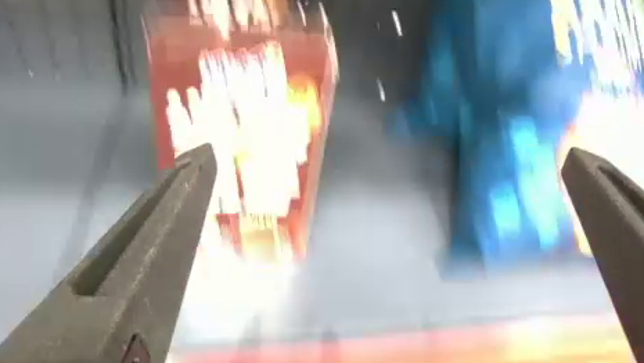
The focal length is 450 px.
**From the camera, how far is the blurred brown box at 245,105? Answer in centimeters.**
24.0cm

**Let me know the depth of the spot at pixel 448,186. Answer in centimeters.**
37.7cm

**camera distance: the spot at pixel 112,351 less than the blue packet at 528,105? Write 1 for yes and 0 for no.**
1

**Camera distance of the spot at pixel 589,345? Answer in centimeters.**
28.8cm

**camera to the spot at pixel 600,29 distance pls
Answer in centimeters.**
29.6cm

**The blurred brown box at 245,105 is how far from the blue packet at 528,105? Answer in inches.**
7.5in

